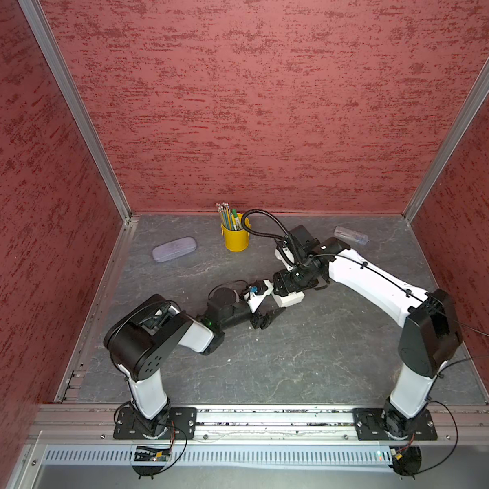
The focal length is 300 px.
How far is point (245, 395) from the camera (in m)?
0.80
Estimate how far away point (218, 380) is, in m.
0.83
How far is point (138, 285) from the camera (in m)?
1.02
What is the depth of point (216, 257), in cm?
109.9
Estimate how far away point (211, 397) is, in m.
0.80
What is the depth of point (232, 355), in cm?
87.0
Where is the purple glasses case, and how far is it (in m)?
(166, 250), 1.074 m
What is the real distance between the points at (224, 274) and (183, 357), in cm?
30.7
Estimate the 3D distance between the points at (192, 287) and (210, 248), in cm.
17.4
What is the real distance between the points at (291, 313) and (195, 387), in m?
0.36
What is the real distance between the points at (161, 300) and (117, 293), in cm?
54.1
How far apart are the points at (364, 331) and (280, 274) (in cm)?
36.9
